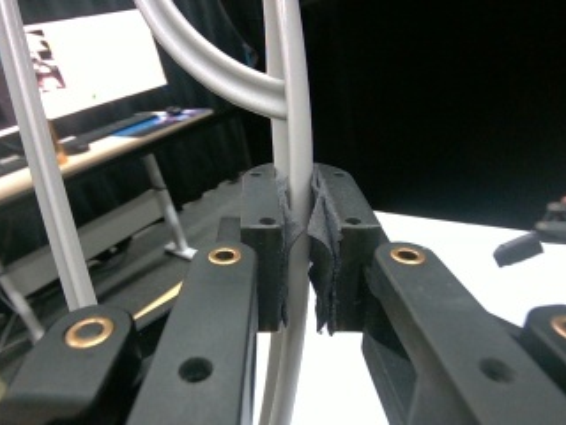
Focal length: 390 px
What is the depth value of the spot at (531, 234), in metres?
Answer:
The depth is 0.353 m.
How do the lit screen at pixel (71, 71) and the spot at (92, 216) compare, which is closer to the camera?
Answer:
I'd say the lit screen at pixel (71, 71).
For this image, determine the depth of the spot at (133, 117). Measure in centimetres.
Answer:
About 174.1 cm.
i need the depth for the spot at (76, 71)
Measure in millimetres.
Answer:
I'd say 1561 mm.
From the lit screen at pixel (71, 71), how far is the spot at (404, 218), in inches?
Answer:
About 60.4 in.
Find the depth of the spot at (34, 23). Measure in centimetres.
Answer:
Around 144.2 cm.
